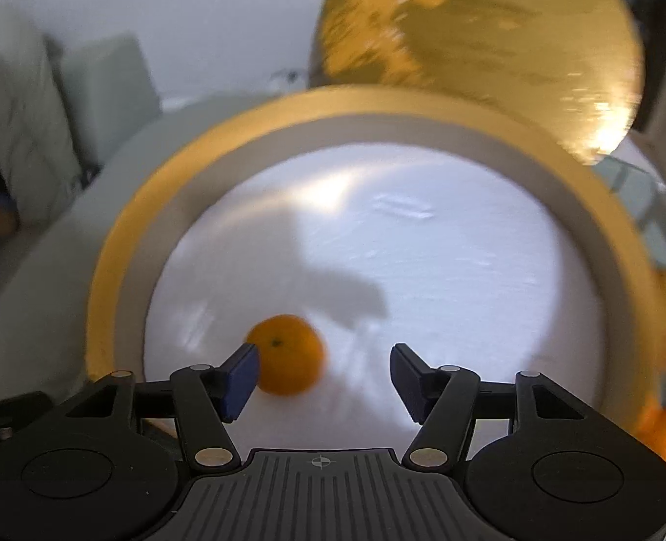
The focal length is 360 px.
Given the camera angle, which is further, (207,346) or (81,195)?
(81,195)

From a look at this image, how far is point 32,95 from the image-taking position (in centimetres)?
31.9

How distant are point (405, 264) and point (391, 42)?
0.235m

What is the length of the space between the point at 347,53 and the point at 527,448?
386 millimetres

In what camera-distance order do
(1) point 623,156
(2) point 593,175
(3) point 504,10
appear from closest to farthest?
(2) point 593,175 < (3) point 504,10 < (1) point 623,156

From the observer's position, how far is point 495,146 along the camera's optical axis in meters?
0.281

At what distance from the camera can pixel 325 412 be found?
8.01 inches

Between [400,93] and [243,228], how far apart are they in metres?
0.182

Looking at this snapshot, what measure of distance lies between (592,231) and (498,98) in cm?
15.6

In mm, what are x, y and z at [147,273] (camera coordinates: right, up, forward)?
(-143, -2, 259)

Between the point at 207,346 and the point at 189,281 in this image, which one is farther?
the point at 189,281

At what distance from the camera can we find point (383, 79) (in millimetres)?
333

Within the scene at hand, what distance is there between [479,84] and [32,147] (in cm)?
55.3

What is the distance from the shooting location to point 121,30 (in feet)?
1.436

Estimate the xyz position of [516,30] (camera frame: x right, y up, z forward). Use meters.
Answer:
(0.181, 0.234, 0.268)

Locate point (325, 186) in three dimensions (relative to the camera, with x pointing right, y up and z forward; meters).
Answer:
(-0.006, 0.075, 0.323)

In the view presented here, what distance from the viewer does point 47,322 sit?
0.272 m

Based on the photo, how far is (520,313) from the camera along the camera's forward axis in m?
0.228

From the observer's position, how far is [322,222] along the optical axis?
0.297m

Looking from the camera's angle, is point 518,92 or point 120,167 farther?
point 120,167

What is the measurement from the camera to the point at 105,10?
1.327 ft

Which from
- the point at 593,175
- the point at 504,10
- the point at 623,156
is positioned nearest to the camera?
the point at 593,175

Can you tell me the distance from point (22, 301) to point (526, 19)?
2.005ft
